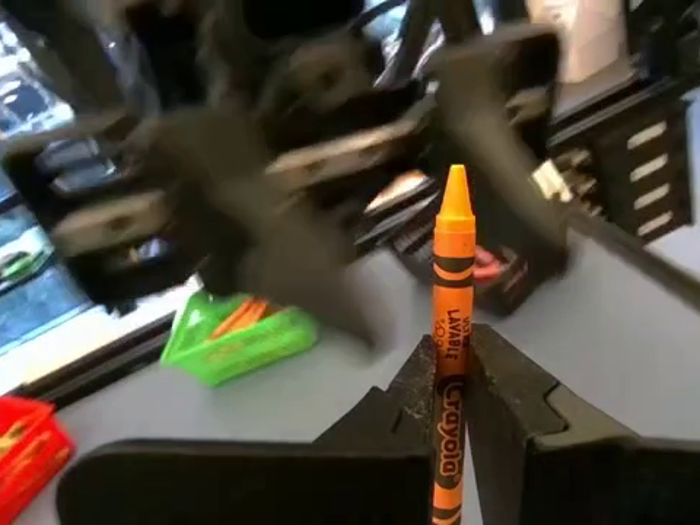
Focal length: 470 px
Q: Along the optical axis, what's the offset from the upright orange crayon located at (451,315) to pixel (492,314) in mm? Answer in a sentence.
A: Relative to the camera, pixel (492,314) is deeper than the upright orange crayon located at (451,315) by 293 millimeters.
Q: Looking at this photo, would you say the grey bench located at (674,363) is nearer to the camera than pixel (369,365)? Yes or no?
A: yes
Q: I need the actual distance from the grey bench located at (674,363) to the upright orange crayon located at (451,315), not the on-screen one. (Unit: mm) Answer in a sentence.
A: Taking depth into account, the grey bench located at (674,363) and the upright orange crayon located at (451,315) are 270 millimeters apart.
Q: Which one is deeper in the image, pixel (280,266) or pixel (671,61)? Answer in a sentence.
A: For pixel (671,61) versus pixel (280,266), the deeper object is pixel (671,61).
